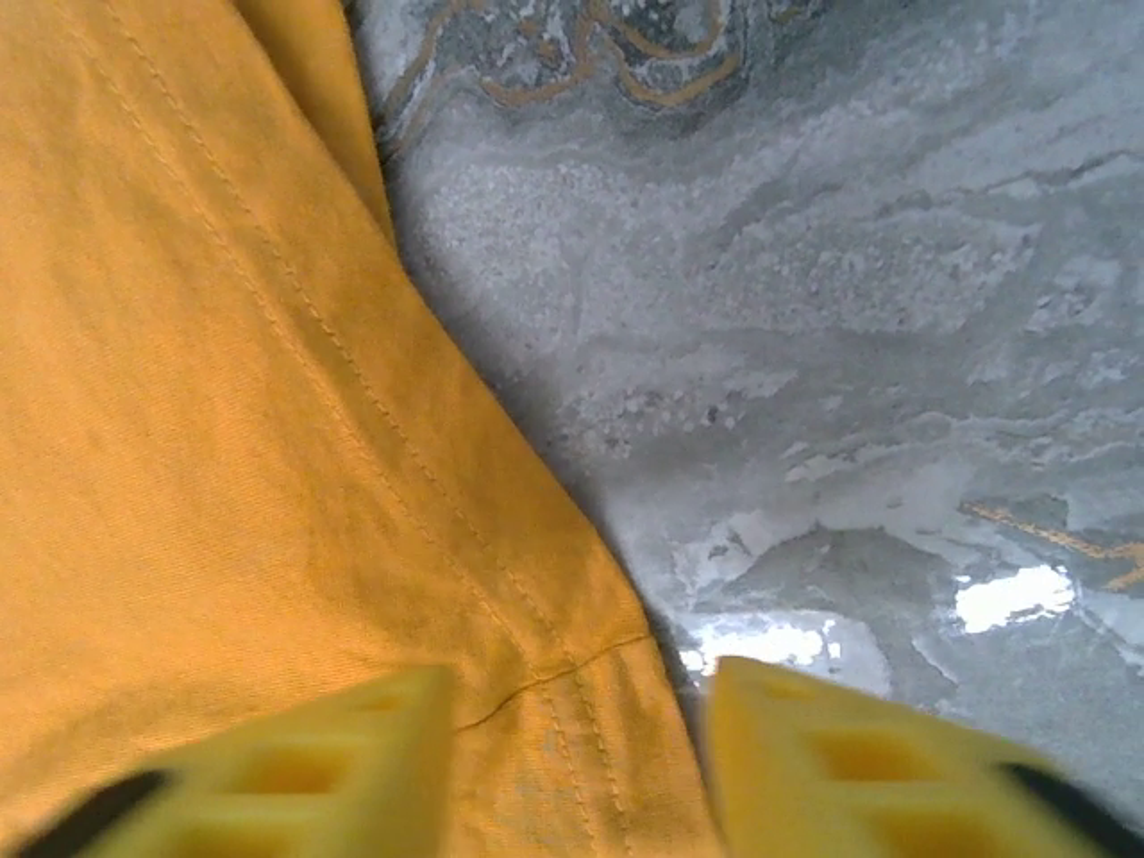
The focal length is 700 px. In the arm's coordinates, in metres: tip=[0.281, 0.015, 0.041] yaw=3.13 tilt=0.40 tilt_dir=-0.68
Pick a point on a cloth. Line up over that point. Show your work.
Cloth: pixel (192, 126)
Going straight down, the gripper lands at: (629, 610)
Gap right in the image ≈ -0.066 m
Gap up in the image ≈ 0.080 m
Image right, in the arm's axes = (cos(yaw), sin(yaw)) = (cos(3.13), sin(3.13)) = (-1.000, 0.012)
Image up, in the arm's axes = (-sin(yaw), cos(yaw)) = (-0.012, -1.000)
Move = gap right × image right + gap up × image up = -0.066 × (-1.000, 0.012) + 0.080 × (-0.012, -1.000) = (0.065, -0.081) m
New position = tip + move = (0.281, 0.015) + (0.065, -0.081) = (0.346, -0.066) m
Distance to move = √(0.065² + (-0.081)²) = 0.104 m
Already lined up (within 0.02 m)? 0.104 ≥ 0.02, so no
